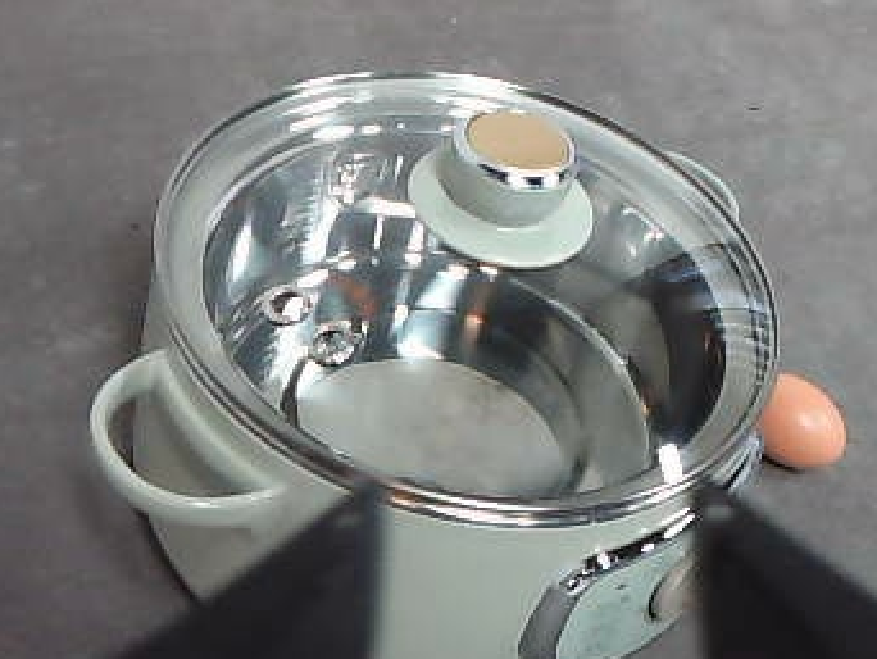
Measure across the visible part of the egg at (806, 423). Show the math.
True size ≈ 4.0 cm
Edge pixels: (789, 465), (820, 391)
Apparent size = √((820 − 789)² + (465 − 391)²) = 80 px
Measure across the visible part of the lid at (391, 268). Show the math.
True size ≈ 23.3 cm
Edge pixels: (169, 182), (757, 410)
Apparent size = √((757 − 169)² + (410 − 182)²) = 631 px
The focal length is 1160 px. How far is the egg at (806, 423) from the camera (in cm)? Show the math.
Depth = focal length × true size / apparent size = 1160 × 4.0 / 80 = 58.0 cm
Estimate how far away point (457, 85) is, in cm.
51.4
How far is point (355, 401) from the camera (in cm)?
53.7
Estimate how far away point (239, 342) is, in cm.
47.0
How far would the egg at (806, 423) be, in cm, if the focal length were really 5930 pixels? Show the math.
Depth = focal length × true size / apparent size = 5930 × 4.0 / 80 = 296.5 cm
